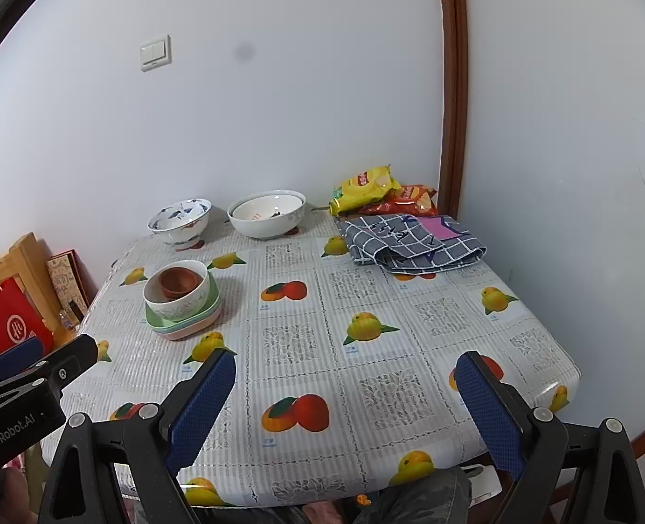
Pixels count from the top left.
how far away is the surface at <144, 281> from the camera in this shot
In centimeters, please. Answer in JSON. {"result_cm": 56.4}
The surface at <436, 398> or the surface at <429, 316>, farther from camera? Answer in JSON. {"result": "surface at <429, 316>"}
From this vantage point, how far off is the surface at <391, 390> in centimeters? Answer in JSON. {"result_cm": 32.9}
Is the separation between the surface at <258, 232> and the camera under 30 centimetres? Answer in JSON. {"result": false}
